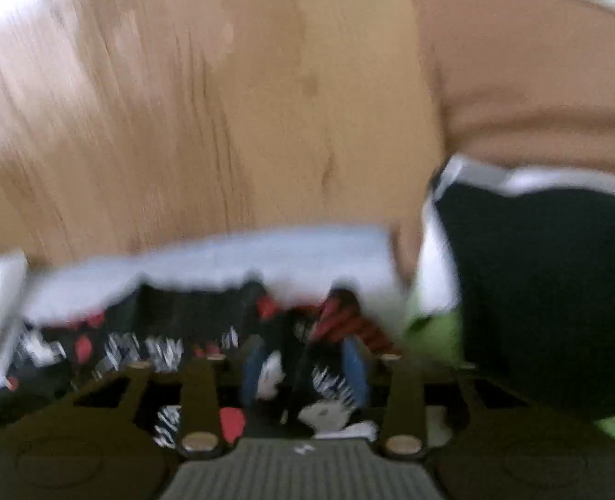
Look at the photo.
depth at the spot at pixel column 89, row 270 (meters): 0.418
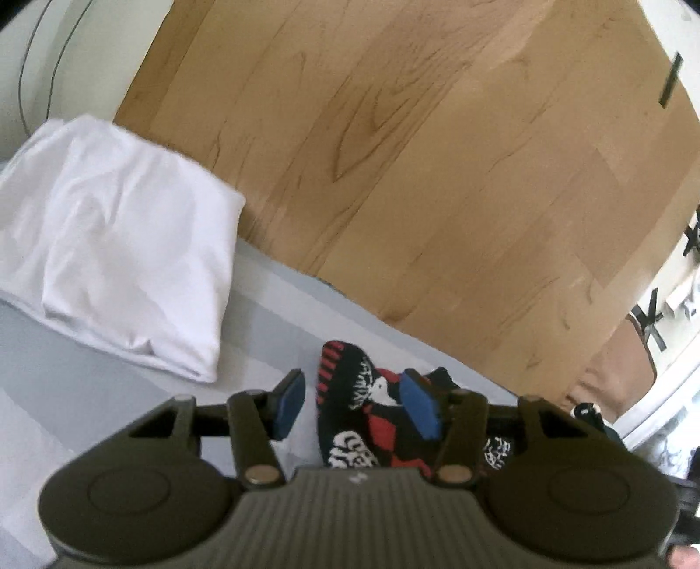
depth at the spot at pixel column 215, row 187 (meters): 0.268
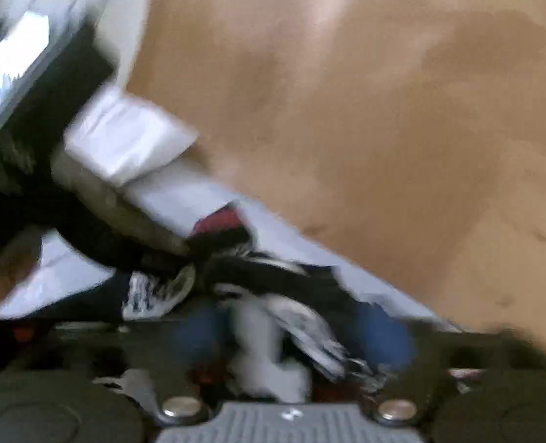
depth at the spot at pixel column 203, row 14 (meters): 0.457
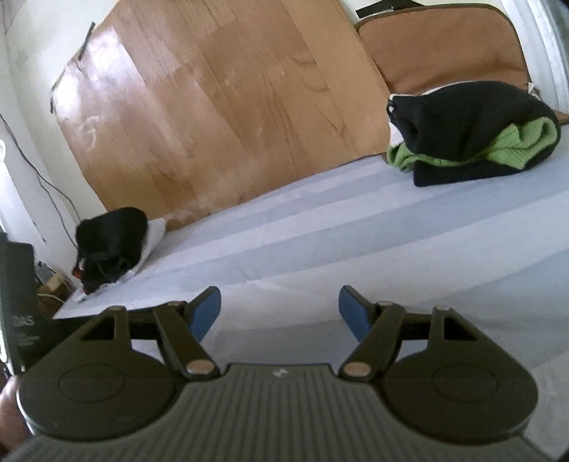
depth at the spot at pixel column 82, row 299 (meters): 0.470
